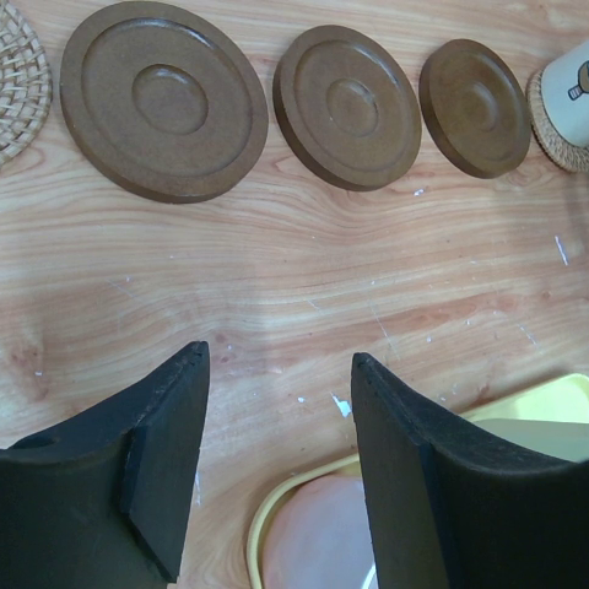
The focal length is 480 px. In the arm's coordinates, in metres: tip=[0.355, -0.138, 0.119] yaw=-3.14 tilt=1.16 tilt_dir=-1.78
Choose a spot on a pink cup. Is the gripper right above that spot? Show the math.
Pink cup: at (323, 546)
Spot straight below the gripper: (189, 377)
Offset right in the image ≈ 0.046 m
Offset up in the image ≈ -0.070 m
Image right, in the arm's axes = (cos(yaw), sin(yaw)) = (cos(-3.14), sin(-3.14)) = (-1.000, -0.002)
Image up, in the arm's axes = (-sin(yaw), cos(yaw)) = (0.002, -1.000)
Move = offset right * image right + offset up * image up = 0.046 * (-1.000, -0.002) + (-0.070) * (0.002, -1.000) = (-0.046, 0.070) m
Target = tip + move = (0.355, -0.138) + (-0.046, 0.070) = (0.309, -0.068) m
Length of the move = sqrt((-0.046)^2 + 0.070^2) = 0.084 m
Lined up (within 0.02 m)? 0.084 >= 0.02, so no
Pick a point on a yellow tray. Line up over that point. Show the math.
Yellow tray: at (531, 399)
Spot straight below the gripper: (189, 377)
Offset right in the image ≈ 0.255 m
Offset up in the image ≈ -0.002 m
Image right, in the arm's axes = (cos(yaw), sin(yaw)) = (cos(-3.14), sin(-3.14)) = (-1.000, -0.002)
Image up, in the arm's axes = (-sin(yaw), cos(yaw)) = (0.002, -1.000)
Move = offset right * image right + offset up * image up = 0.255 * (-1.000, -0.002) + (-0.002) * (0.002, -1.000) = (-0.255, 0.001) m
Target = tip + move = (0.355, -0.138) + (-0.255, 0.001) = (0.100, -0.137) m
Length of the move = sqrt((-0.255)^2 + 0.001^2) = 0.255 m
Lined up already (within 0.02 m)? 0.255 >= 0.02, so no
